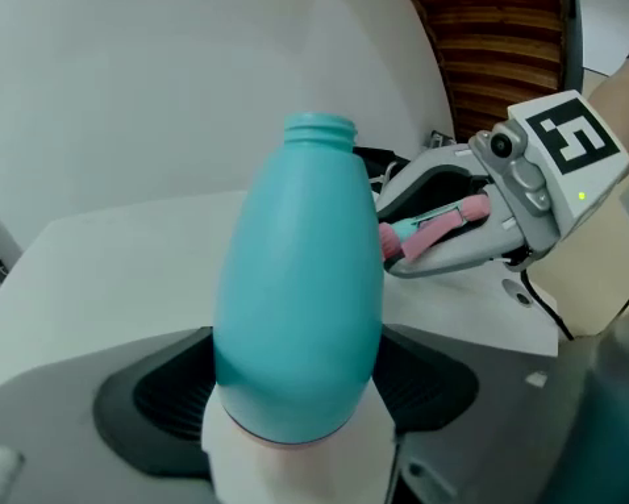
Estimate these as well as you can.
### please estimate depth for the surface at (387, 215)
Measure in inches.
6.0 in from the camera.

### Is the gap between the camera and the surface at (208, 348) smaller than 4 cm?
No.

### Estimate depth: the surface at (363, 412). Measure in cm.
About 12.4 cm from the camera.

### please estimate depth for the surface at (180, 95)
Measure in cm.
About 63.1 cm.

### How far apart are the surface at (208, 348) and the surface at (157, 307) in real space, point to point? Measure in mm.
Estimated: 145 mm.

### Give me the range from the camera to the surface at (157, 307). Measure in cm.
The depth is 15.8 cm.

